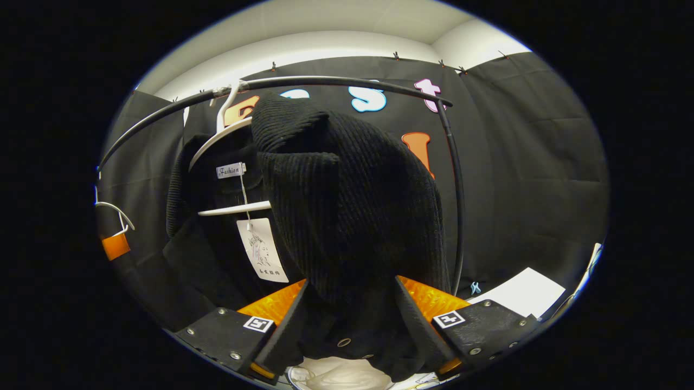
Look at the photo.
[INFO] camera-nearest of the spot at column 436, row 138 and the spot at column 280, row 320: the spot at column 280, row 320
